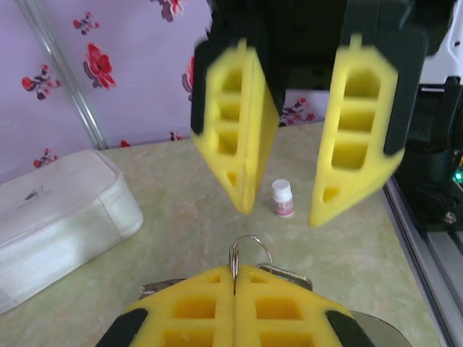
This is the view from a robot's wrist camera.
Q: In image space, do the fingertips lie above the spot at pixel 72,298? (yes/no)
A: yes
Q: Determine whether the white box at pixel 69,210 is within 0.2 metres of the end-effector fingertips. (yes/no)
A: no
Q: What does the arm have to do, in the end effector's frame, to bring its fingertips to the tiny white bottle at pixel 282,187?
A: right: 0.065 metres / down: 0.140 metres / forward: 0.272 metres
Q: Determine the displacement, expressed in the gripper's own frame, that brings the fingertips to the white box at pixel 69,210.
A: left: 0.234 metres / down: 0.167 metres / forward: 0.249 metres
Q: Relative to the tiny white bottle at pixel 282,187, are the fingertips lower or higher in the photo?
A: lower
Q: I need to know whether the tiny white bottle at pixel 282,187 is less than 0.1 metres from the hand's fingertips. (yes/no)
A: no
